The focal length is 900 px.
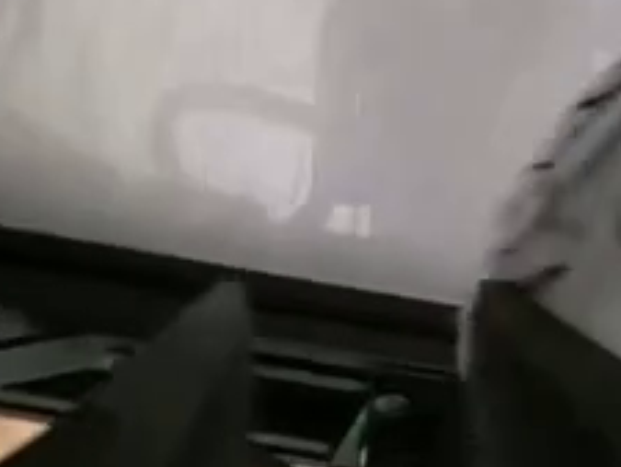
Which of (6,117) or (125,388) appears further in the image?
(6,117)

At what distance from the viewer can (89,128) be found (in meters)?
0.184

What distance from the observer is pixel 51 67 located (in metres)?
0.170

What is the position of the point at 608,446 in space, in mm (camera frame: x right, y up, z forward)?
(23, -16, 71)

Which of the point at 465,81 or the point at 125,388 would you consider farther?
the point at 465,81

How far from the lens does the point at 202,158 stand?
188 millimetres

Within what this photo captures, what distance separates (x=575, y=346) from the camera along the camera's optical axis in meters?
0.088

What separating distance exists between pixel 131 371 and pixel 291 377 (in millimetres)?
145

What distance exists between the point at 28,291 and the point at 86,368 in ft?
0.077

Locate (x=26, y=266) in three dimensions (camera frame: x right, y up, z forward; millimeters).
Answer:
(-69, -8, 215)

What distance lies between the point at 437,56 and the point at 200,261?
0.086 meters

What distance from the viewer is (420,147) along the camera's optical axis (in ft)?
0.588

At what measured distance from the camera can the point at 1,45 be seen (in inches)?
6.54

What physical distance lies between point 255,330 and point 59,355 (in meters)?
0.047

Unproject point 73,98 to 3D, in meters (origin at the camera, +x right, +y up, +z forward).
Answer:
(-0.048, 0.027, 0.176)

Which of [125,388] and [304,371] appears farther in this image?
[304,371]

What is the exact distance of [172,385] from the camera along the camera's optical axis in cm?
7.8

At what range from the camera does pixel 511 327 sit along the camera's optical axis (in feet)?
0.307

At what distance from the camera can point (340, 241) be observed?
0.681 feet

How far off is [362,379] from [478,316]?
0.127 m

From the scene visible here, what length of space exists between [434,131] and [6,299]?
109mm
